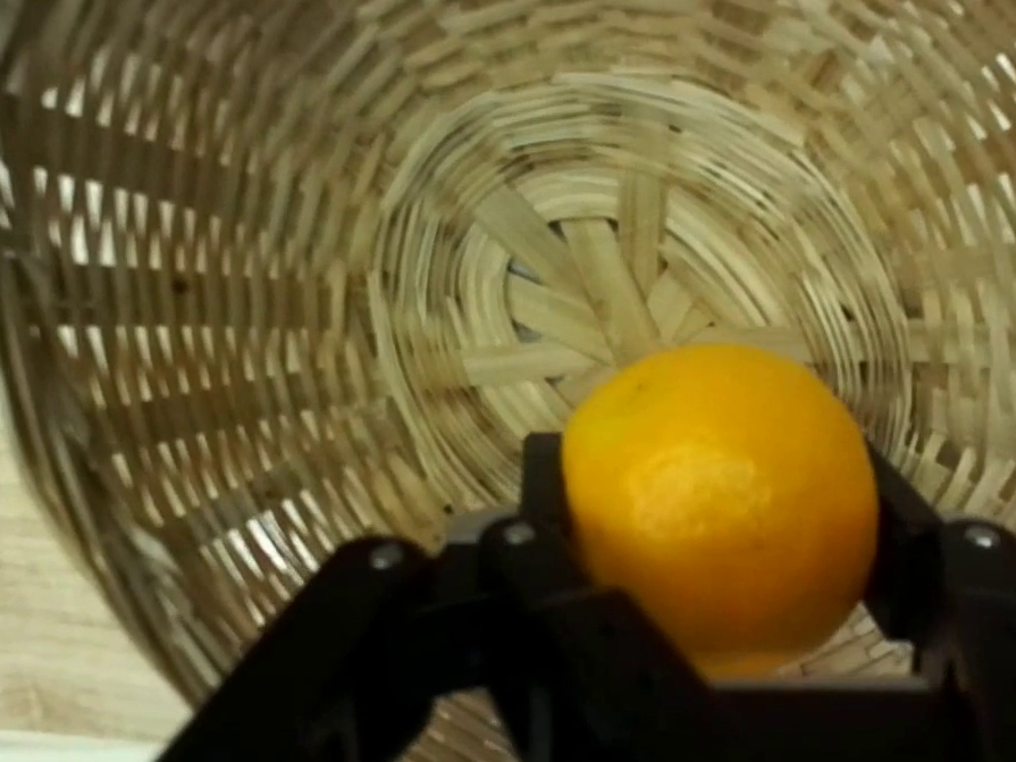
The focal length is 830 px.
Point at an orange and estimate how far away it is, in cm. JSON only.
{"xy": [719, 475], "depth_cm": 12.6}
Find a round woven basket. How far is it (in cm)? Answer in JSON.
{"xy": [161, 326], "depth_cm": 14.2}
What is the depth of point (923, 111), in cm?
14.3
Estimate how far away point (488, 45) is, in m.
0.154
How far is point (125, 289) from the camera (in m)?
0.135
